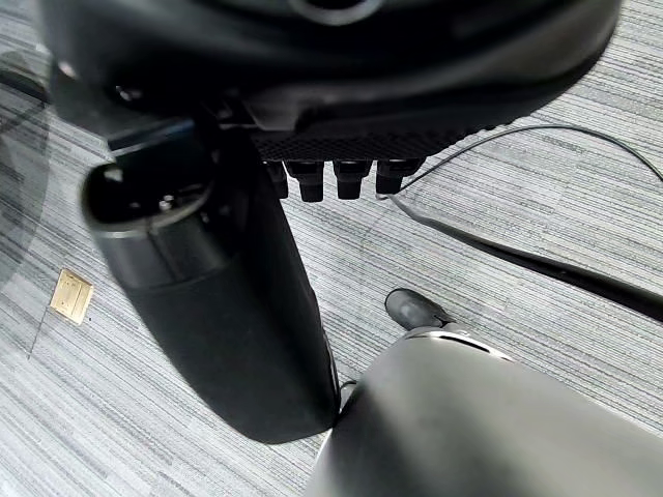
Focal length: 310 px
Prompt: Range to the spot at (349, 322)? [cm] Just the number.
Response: 62.4

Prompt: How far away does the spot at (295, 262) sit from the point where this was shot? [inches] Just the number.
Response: 2.8

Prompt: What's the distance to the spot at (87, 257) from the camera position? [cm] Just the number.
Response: 79.0

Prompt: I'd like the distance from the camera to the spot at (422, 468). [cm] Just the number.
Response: 8.0

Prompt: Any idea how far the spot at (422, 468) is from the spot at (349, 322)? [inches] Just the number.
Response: 21.6

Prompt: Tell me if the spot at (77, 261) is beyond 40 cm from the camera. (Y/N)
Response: Y

